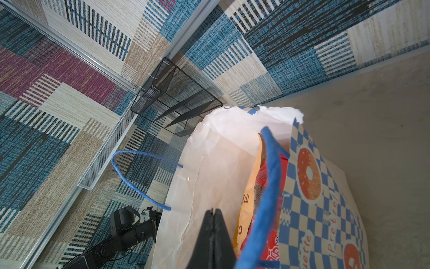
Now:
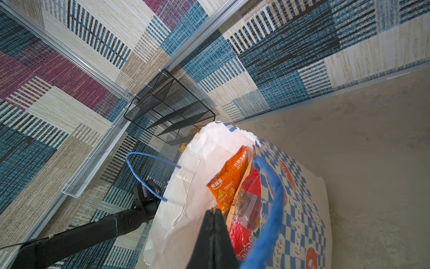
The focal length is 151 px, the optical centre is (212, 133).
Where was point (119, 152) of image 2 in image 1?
[129, 145]
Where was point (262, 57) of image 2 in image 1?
[272, 34]
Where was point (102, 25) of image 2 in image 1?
[99, 14]
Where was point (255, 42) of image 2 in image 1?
[263, 17]
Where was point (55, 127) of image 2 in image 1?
[67, 123]
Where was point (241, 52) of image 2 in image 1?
[247, 31]
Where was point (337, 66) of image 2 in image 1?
[364, 37]
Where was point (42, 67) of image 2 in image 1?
[50, 64]
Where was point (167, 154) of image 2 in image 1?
[176, 145]
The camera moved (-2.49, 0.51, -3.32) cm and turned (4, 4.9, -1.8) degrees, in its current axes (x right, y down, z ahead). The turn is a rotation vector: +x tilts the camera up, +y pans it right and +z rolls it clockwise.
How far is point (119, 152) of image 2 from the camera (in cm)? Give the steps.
Match in image 1: (129, 145)
Lens distortion: small
With the camera's turn undone = (129, 145) rotated by (-4, -4.9, 1.8) degrees = (110, 154)
Shift in x = 110 - 119 = -9 px, too small to triangulate
Depth by eye ≈ 80.2 cm
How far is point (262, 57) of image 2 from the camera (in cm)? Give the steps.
Match in image 1: (272, 34)
Lens distortion: small, but non-square pixels can throw off triangulation
Depth by eye ≈ 49.7 cm
